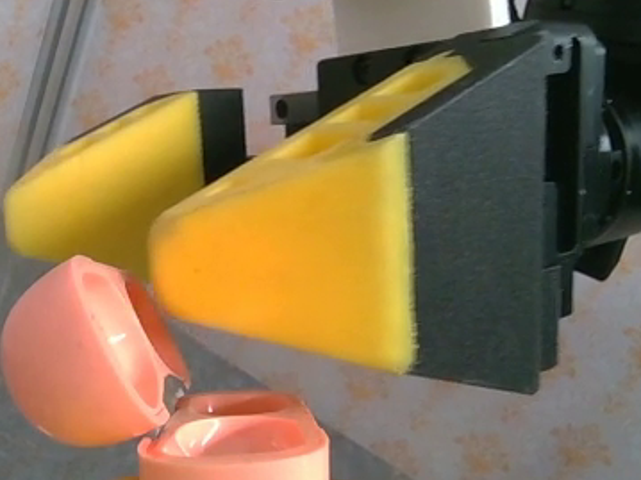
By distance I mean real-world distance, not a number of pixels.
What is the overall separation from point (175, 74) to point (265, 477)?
74.9cm

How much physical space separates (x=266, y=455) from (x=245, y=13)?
2.341ft

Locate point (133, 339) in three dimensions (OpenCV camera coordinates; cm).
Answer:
(-2.0, 1.1, 7.4)

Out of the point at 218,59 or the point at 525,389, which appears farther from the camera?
the point at 218,59

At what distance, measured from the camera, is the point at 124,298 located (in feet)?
0.253

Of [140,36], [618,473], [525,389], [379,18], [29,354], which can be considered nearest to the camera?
[29,354]

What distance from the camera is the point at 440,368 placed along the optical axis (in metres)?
0.106

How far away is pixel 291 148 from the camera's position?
4.43 inches

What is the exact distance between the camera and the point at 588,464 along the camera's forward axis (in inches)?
28.07

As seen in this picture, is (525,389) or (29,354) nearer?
(29,354)

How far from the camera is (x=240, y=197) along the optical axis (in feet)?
0.322

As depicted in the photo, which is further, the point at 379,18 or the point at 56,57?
the point at 56,57

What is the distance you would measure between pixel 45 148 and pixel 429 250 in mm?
814

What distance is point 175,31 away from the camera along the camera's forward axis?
76.1cm

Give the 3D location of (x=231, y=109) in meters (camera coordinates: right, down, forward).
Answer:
(-0.025, -0.036, 0.194)

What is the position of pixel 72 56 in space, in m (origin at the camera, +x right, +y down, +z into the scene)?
(-0.287, -0.214, 0.790)

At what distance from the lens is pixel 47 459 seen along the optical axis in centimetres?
51.6

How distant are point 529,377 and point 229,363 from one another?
65.8 centimetres

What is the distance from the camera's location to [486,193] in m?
0.109

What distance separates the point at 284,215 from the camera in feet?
0.321

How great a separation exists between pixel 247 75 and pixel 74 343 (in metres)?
0.705

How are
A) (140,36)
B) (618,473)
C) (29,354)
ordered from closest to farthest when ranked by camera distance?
(29,354)
(618,473)
(140,36)

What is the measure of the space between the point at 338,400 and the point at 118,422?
733 millimetres
